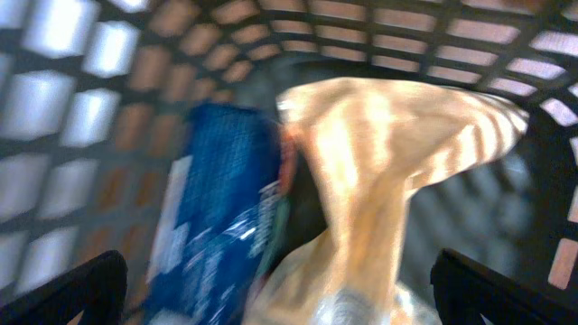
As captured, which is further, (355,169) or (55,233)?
(355,169)

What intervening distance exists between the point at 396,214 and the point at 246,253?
9.1 centimetres

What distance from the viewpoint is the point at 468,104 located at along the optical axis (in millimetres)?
174

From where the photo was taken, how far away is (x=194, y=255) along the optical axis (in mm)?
170

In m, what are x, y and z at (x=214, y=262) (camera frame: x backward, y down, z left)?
(-0.169, 0.057, 0.044)

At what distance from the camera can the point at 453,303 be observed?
0.079 meters

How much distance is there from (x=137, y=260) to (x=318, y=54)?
0.623 feet

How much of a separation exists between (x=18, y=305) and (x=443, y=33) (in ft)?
0.596

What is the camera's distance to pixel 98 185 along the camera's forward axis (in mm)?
162

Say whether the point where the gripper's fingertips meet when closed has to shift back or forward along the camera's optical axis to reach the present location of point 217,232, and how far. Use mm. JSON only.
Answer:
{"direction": "forward", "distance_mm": 74}

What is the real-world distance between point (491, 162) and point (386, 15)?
0.417ft

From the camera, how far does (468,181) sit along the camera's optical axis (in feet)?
0.665

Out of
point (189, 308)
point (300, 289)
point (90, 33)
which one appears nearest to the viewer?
point (90, 33)

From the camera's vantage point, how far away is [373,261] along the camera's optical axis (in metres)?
0.177

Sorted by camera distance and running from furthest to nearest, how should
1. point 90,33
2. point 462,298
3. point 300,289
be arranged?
point 300,289
point 90,33
point 462,298

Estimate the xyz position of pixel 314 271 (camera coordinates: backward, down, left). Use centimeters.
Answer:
(-19.2, 7.1, -1.6)

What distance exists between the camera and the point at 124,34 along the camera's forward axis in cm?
14.6

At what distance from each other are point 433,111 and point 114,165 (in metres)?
0.193

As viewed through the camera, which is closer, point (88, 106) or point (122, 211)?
point (88, 106)

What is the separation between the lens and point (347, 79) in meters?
0.195

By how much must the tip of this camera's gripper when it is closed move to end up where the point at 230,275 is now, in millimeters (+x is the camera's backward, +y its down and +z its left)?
(-78, 33, 34)

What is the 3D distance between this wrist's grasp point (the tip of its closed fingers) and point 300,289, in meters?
0.111

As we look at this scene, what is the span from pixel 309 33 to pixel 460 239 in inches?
6.74

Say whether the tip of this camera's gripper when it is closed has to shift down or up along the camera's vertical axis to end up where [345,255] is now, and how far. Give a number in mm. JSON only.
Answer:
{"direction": "down", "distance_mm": 25}

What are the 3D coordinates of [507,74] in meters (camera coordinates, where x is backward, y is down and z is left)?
(-0.157, -0.048, -0.117)

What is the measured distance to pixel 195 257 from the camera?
0.170 m
